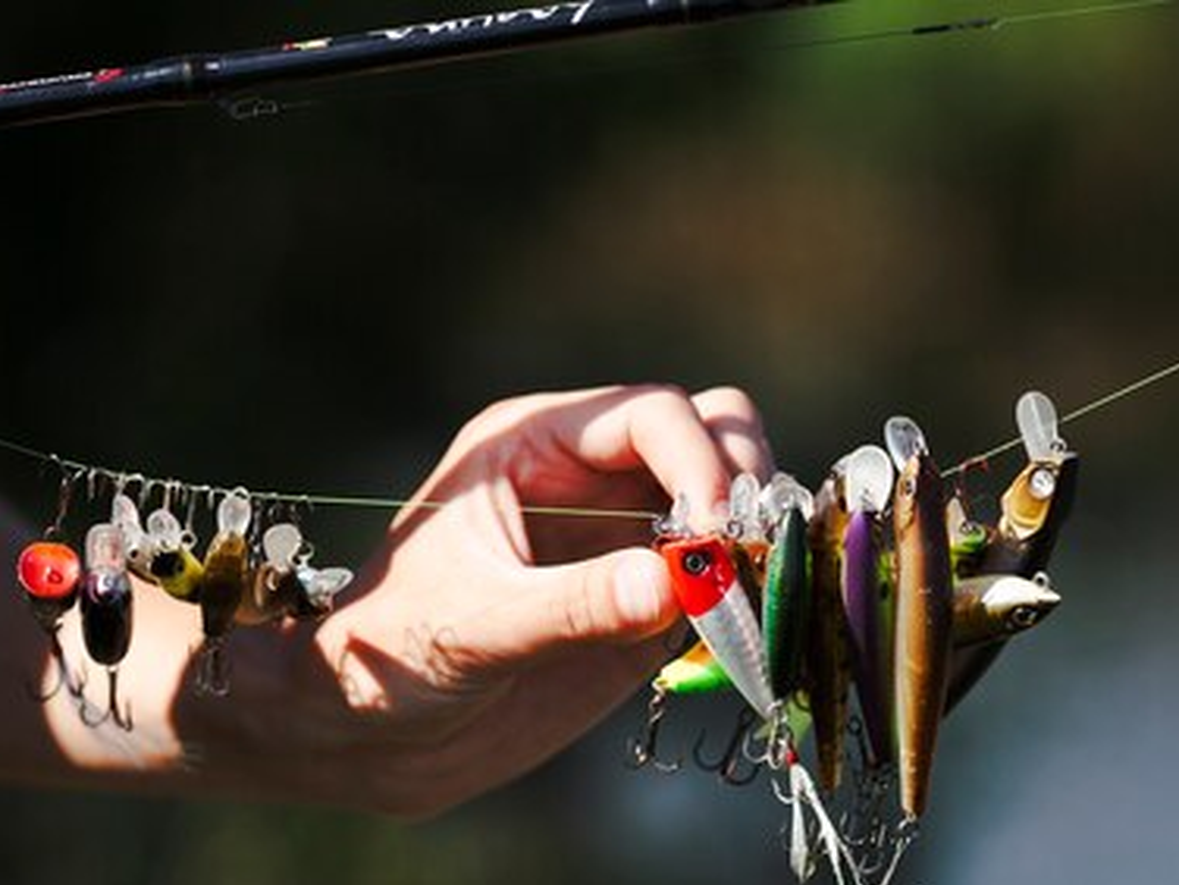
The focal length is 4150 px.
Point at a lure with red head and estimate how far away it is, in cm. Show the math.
Location: (719, 613)
Edges: (685, 538), (769, 710)
Size in pixels = √((769 - 685)² + (710 - 538)²) = 191 px
Physical size ≈ 5.0 cm
Depth = focal length · physical size / size in pixels = 4150 · 5.0 / 191 = 108.6 cm
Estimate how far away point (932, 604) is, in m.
1.076
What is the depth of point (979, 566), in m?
1.110
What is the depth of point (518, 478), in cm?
120.8
